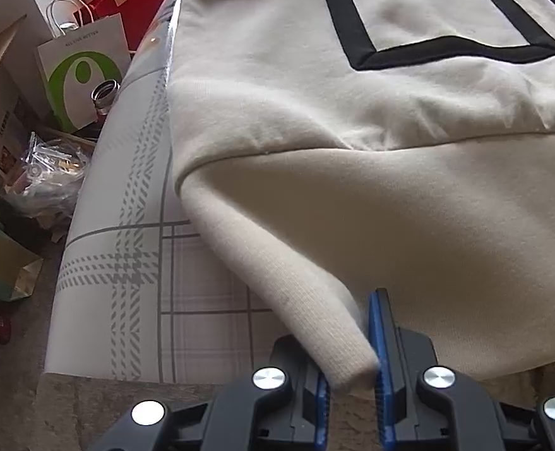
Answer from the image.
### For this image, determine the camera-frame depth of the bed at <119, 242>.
15.0 cm

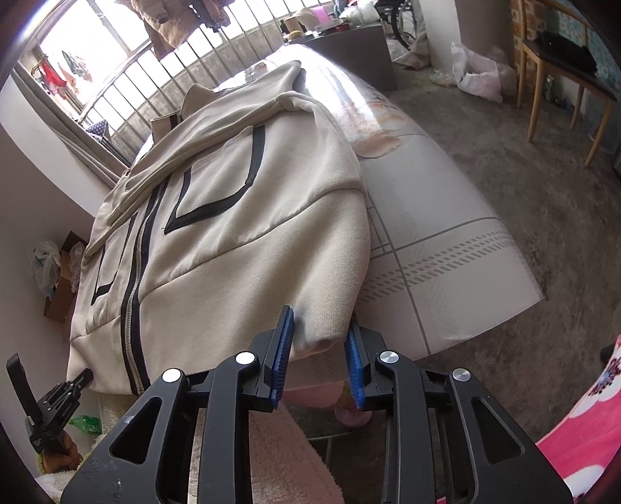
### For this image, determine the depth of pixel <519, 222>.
52.0 cm

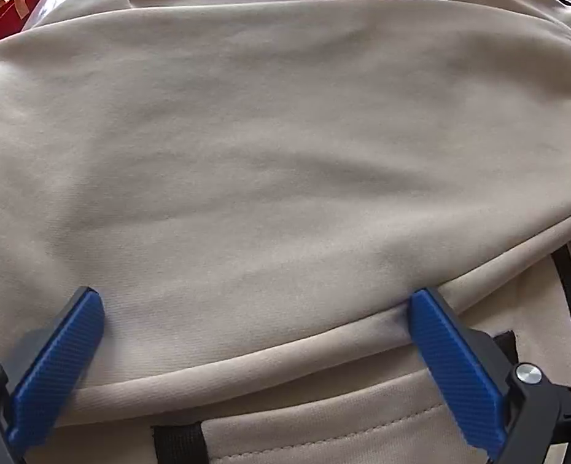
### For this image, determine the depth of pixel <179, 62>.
14.4 cm

